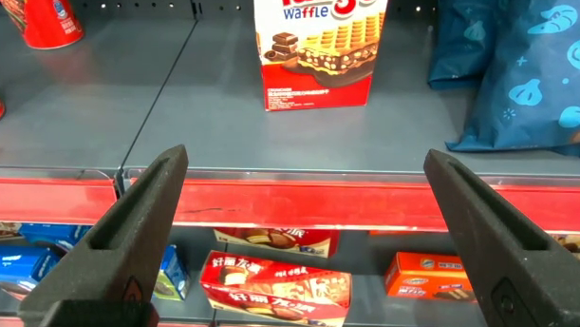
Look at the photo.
point (453, 96) further from lens than point (455, 146)
Return a boolean.
True
point (252, 138) further from lens than point (401, 34)
Return a boolean.
False
point (65, 72) further from lens than point (231, 207)
Return a boolean.
True
Can you measure point (455, 146) to point (231, 207) (centimetres)?
19.0 centimeters.
Let me know the depth of point (28, 53). I need it in centimetres.
38.1 centimeters.
Tell me how far it is between point (453, 96) and point (401, 34). I need it in centimetres.
13.9 centimeters.
